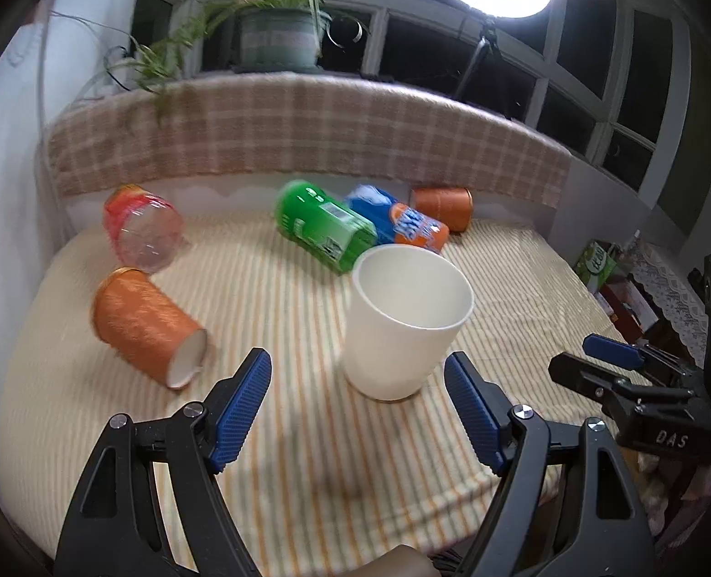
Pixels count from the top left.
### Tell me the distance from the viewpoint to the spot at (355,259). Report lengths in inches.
12.1 inches

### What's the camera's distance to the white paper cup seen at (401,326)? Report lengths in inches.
5.5 inches

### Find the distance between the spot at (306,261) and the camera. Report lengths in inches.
12.4 inches

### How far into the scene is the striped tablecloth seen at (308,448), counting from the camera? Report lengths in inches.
6.6 inches

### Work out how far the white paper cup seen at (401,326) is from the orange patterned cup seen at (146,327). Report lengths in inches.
6.5 inches

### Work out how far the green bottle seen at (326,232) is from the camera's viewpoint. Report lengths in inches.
11.2 inches

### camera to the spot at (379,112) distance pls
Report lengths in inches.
12.3 inches

